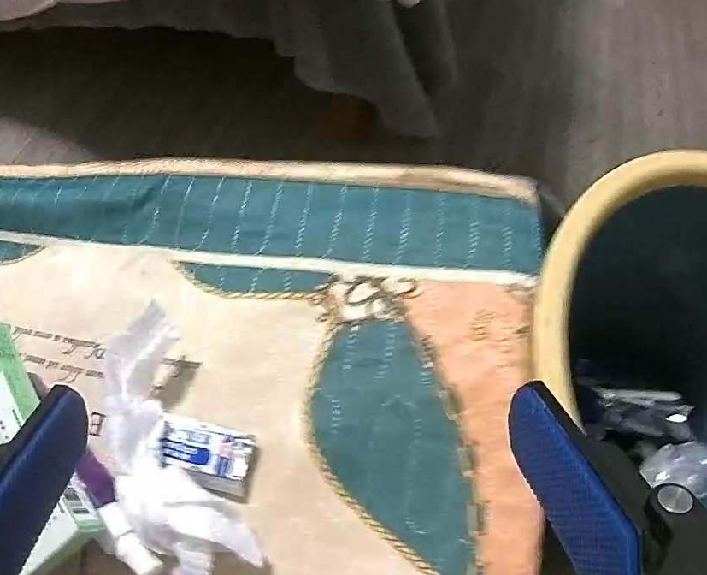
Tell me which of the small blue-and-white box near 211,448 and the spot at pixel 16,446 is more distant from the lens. small blue-and-white box near 211,448
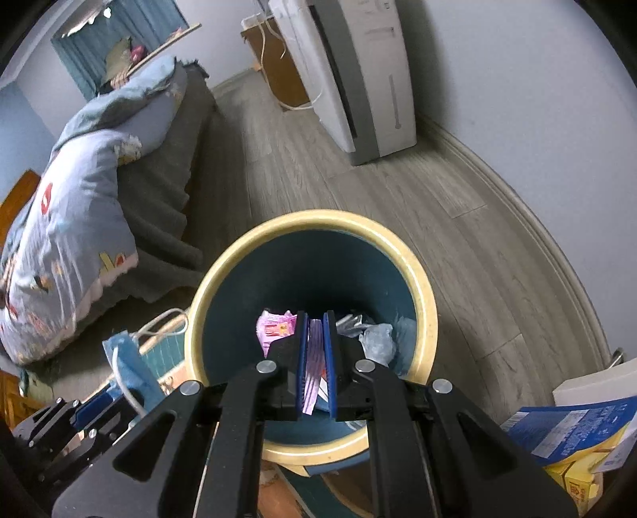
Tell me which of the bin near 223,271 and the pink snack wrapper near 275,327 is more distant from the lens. bin
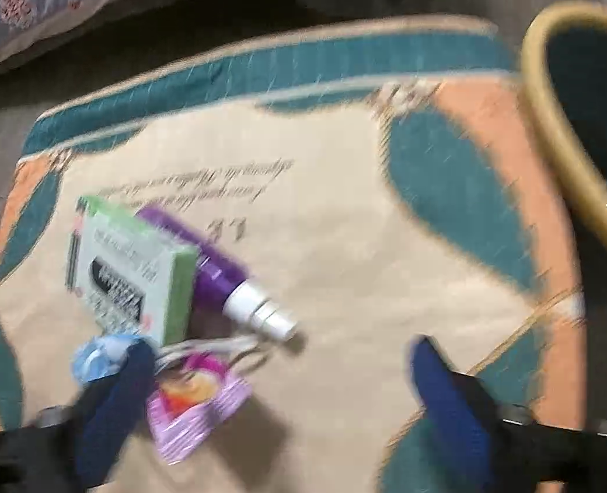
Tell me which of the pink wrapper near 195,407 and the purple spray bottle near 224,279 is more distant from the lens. purple spray bottle
